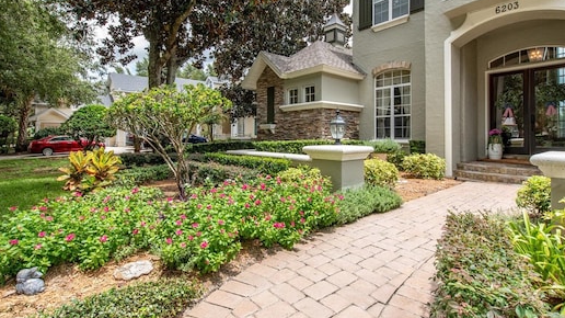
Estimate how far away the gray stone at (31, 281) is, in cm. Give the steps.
Edges: (15, 284), (45, 284)
Physical size ≈ 28.7 cm
Size in the image = 45 − 15 = 30 px
Focal length ≈ 290 px
Depth = focal length × physical size ÷ size in the image = 290 × 28.7 ÷ 30 = 277.4 cm
